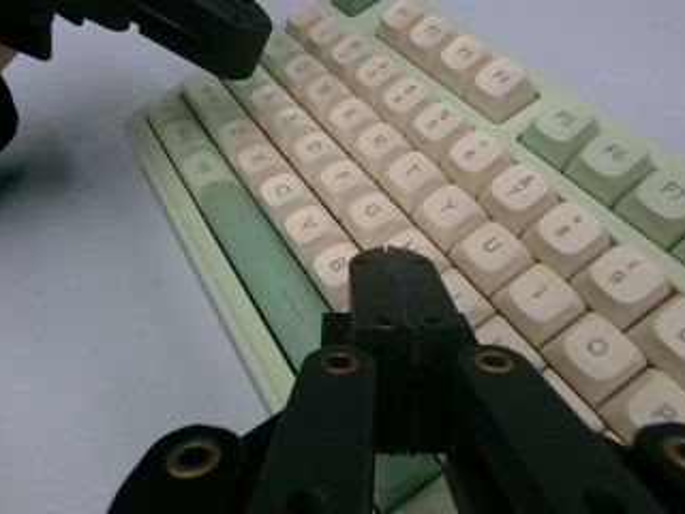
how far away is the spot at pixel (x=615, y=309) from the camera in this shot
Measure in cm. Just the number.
11.7
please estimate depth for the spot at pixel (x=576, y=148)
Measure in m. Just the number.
0.142
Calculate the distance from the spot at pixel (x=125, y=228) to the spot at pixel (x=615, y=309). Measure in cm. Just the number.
18.9
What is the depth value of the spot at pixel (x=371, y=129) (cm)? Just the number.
16.7
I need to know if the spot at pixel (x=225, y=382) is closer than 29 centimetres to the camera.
Yes
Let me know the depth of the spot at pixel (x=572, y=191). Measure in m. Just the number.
0.139
